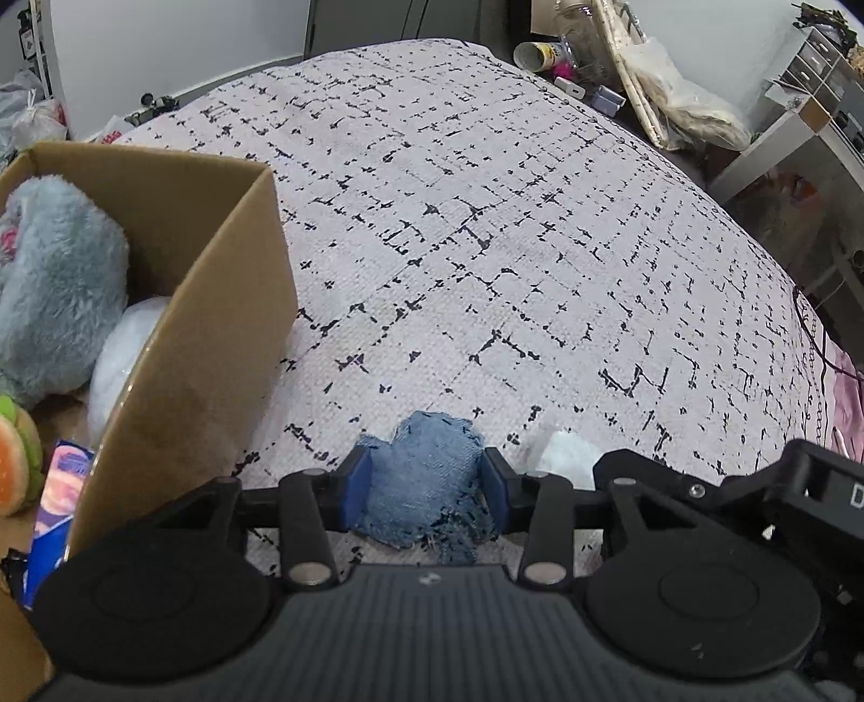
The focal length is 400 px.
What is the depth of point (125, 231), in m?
0.132
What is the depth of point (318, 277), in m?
0.200
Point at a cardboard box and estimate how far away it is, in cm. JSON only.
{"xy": [199, 220], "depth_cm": 12.5}
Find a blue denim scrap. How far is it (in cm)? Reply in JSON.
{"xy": [424, 493], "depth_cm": 14.1}
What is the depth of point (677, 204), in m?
0.338
